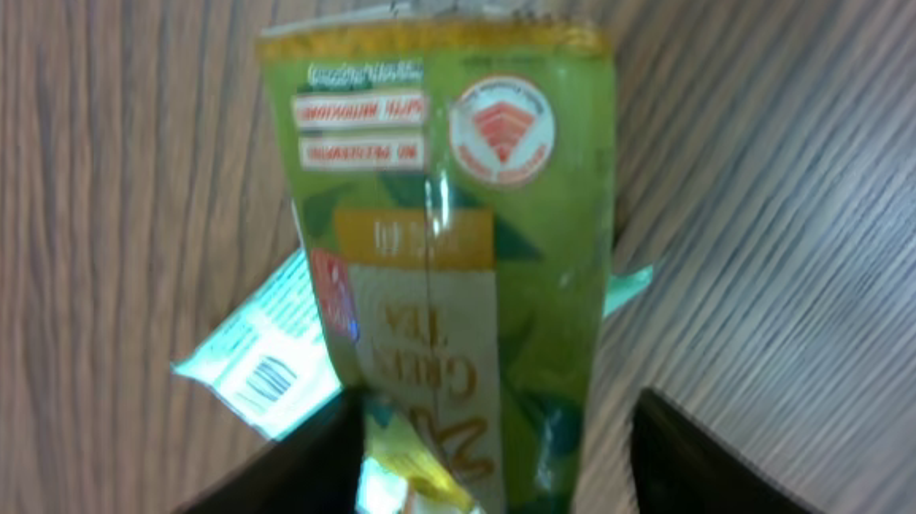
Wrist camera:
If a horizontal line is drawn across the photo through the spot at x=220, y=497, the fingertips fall above it.
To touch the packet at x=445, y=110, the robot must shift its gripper 1 cm to the left, 6 cm up and 0 cm back.
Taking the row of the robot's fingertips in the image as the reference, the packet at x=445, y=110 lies above it.
